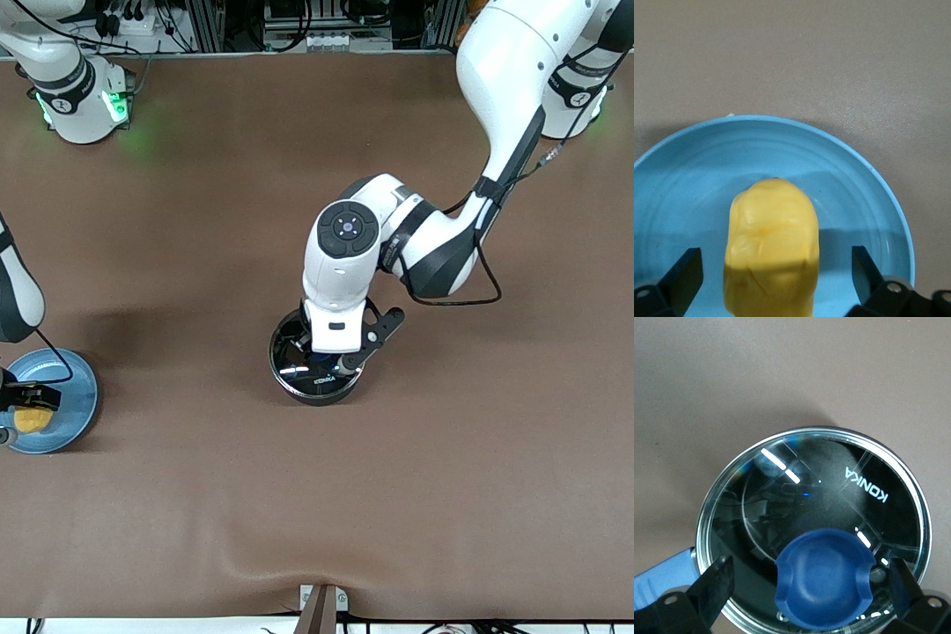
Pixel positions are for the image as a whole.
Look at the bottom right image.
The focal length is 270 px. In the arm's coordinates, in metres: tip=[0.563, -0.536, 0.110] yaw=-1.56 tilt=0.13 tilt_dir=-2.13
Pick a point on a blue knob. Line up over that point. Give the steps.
Blue knob: at (825, 580)
Spot straight below the gripper: (811, 573)
Offset right in the picture: about 0.007 m
Offset up in the picture: about 0.001 m
Picture right, in the arm's axes = (cos(yaw), sin(yaw)) = (cos(-1.56), sin(-1.56)) = (0.011, -1.000)
Picture up, in the arm's axes = (-sin(yaw), cos(yaw)) = (1.000, 0.011)
Move = offset right * picture right + offset up * picture up = 0.007 * (0.011, -1.000) + 0.001 * (1.000, 0.011) = (0.001, -0.007) m
Target = tip + move = (0.563, -0.536) + (0.001, -0.007) = (0.564, -0.543) m
Distance to move = sqrt(0.001^2 + (-0.007)^2) = 0.007 m
Lined up before the move (within 0.02 m)? 0.007 < 0.02, so yes
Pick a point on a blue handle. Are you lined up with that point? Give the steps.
Blue handle: at (648, 587)
Spot straight below the gripper: (811, 573)
Offset right in the picture: about -0.115 m
Offset up in the picture: about -0.022 m
Picture right, in the arm's axes = (cos(yaw), sin(yaw)) = (cos(-1.56), sin(-1.56)) = (0.011, -1.000)
Picture up, in the arm's axes = (-sin(yaw), cos(yaw)) = (1.000, 0.011)
Move = offset right * picture right + offset up * picture up = -0.115 * (0.011, -1.000) + (-0.022) * (1.000, 0.011) = (-0.023, 0.115) m
Target = tip + move = (0.563, -0.536) + (-0.023, 0.115) = (0.540, -0.421) m
Distance to move = sqrt((-0.023)^2 + 0.115^2) = 0.117 m
Lined up (within 0.02 m)? 0.117 >= 0.02, so no
